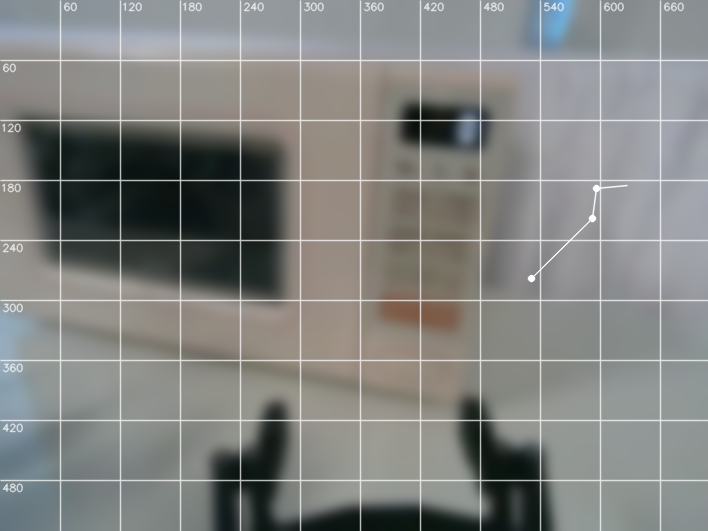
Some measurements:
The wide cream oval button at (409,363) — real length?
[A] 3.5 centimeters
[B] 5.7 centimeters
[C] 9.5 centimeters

B

